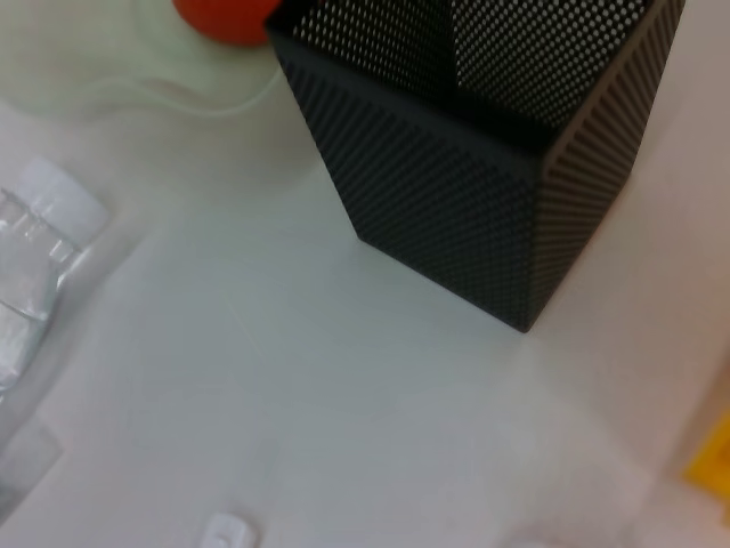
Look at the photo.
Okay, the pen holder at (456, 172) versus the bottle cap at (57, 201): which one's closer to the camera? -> It's the pen holder.
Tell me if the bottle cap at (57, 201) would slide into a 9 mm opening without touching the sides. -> Nope
